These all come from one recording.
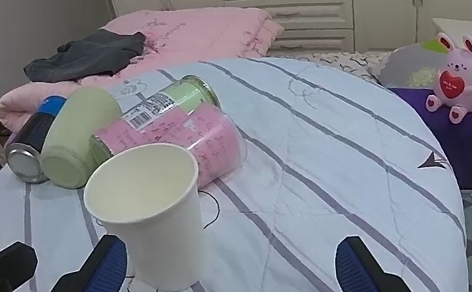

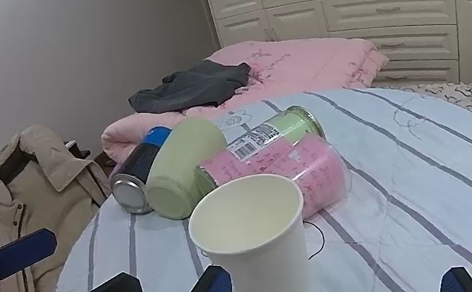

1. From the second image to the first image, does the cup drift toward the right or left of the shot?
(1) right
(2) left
(2) left
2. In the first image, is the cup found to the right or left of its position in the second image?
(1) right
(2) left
(2) left
